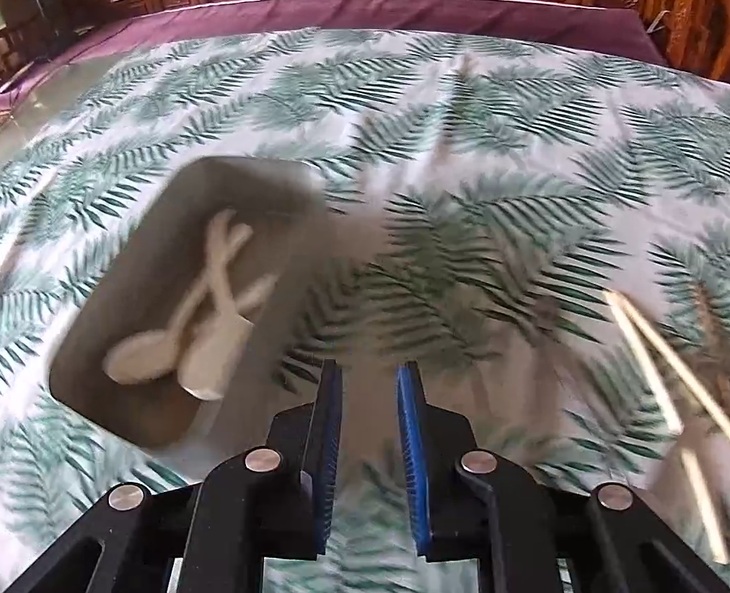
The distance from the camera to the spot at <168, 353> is 10.3 inches.
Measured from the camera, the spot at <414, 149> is 14.7 inches away.
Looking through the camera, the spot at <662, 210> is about 11.9 inches away.
